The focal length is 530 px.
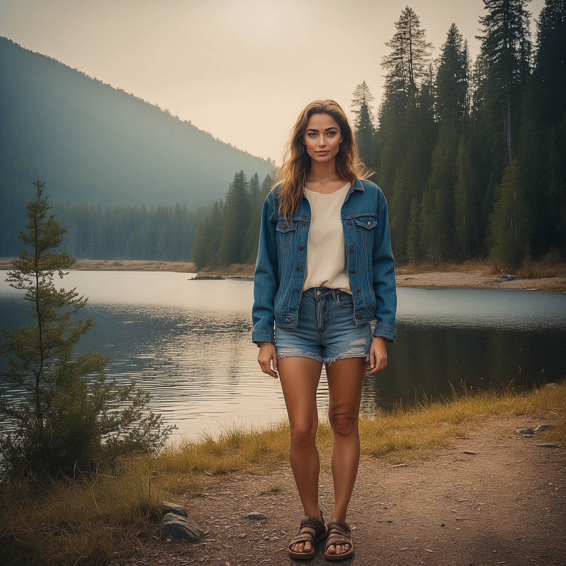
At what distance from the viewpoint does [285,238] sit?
2781mm

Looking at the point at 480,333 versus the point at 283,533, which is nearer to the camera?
the point at 283,533

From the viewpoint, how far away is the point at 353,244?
271 centimetres

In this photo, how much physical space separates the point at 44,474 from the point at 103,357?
140 centimetres

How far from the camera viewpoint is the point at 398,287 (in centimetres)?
3825

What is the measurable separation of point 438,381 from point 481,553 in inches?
347

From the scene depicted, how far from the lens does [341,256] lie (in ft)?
8.94

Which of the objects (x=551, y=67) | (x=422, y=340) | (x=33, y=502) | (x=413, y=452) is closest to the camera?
(x=33, y=502)

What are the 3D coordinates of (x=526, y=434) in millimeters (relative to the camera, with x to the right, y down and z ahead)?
(2423, 1505, 5266)

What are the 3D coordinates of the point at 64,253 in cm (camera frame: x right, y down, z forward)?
(-215, -30, 520)

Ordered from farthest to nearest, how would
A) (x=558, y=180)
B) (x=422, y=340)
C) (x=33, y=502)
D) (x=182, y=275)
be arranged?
(x=182, y=275) > (x=558, y=180) > (x=422, y=340) > (x=33, y=502)

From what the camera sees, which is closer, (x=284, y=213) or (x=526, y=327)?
(x=284, y=213)

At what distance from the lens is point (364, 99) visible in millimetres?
64000

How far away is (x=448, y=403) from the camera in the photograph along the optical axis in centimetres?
784

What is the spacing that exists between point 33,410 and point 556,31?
5267 cm

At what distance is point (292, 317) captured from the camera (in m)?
2.67

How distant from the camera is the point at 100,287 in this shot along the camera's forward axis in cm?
4594

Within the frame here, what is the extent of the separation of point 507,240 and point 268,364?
120ft

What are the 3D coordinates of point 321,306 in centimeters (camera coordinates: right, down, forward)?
(19, 12, 267)

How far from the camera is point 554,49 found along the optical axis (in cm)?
4478

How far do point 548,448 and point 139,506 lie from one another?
3570mm

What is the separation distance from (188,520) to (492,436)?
11.2ft

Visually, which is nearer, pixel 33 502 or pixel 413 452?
pixel 33 502
